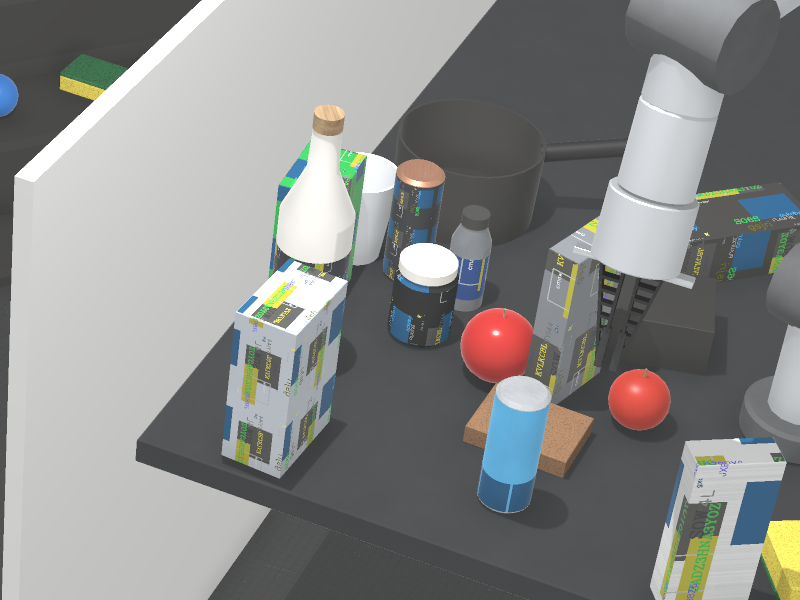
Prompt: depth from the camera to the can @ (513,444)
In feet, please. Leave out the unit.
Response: 7.2

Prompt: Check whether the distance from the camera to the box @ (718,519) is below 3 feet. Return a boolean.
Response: false

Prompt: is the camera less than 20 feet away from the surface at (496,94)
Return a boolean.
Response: true

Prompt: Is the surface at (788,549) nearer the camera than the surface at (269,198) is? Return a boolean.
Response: true

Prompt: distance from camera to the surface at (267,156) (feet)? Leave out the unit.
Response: 9.1

